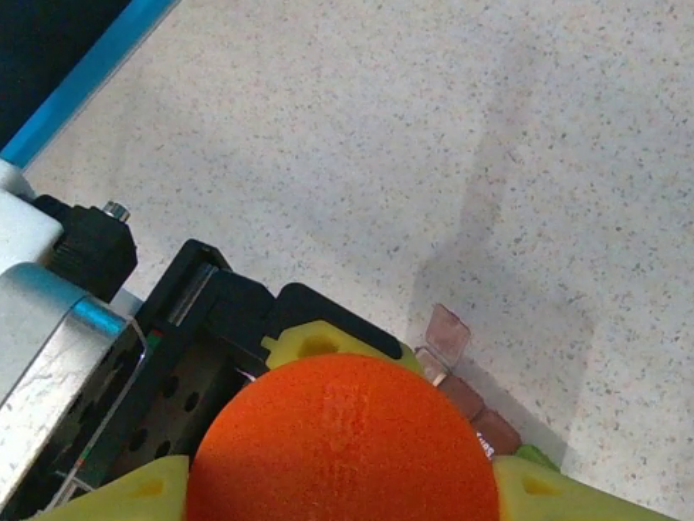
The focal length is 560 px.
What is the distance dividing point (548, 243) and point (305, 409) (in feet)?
1.067

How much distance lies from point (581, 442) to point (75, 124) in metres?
0.569

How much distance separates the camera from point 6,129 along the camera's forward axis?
0.638 m

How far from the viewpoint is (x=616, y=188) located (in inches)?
14.68

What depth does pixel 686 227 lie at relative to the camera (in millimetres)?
349

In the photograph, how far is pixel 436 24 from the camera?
1.554 feet

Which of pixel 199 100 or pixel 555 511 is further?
pixel 199 100

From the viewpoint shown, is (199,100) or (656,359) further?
(199,100)

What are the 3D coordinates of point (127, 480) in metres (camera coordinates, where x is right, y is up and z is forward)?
(-0.032, -0.032, 0.079)

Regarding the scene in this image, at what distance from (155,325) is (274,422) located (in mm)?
88

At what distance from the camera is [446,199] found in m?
0.413

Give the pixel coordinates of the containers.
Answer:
(484, 423)

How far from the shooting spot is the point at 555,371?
345 millimetres

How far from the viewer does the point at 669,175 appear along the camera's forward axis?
364 mm

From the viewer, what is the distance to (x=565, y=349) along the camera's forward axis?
1.139 feet

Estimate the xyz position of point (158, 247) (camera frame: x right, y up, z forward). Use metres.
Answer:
(-0.169, 0.011, 0.494)

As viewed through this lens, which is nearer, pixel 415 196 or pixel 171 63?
pixel 415 196

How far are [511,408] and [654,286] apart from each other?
0.379 feet
